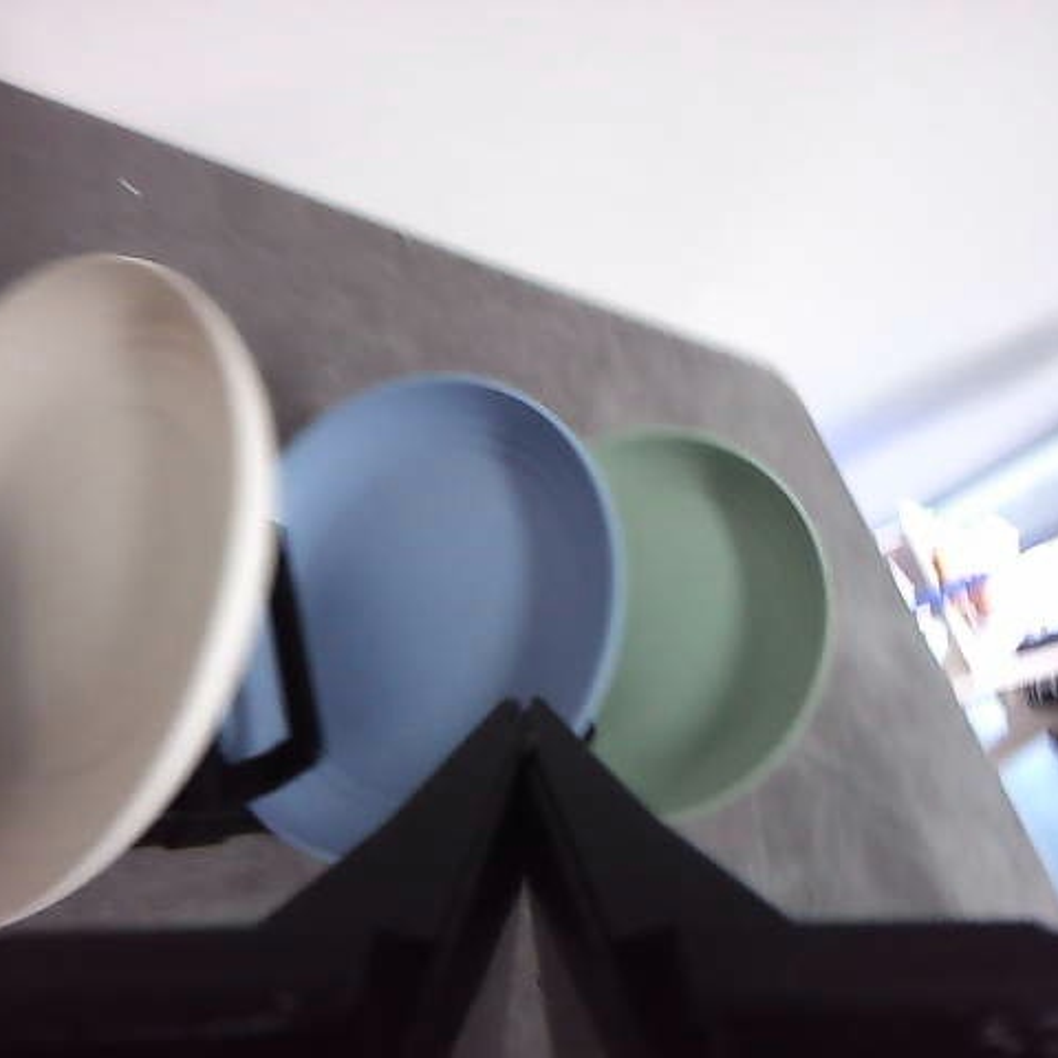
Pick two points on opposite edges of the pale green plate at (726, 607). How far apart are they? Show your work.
True size ≈ 17.7 cm
Edges: (710, 439), (710, 805)
Size in pixels = 805 - 439 = 366 px
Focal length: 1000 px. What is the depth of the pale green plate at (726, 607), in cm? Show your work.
Depth = focal length × true size / size in pixels = 1000 × 17.7 / 366 = 48.4 cm
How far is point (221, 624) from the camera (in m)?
0.238
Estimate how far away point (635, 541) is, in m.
0.525
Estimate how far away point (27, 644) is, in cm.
31.6
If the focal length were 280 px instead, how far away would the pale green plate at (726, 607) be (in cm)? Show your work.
Depth = focal length × true size / size in pixels = 280 × 17.7 / 366 = 13.5 cm
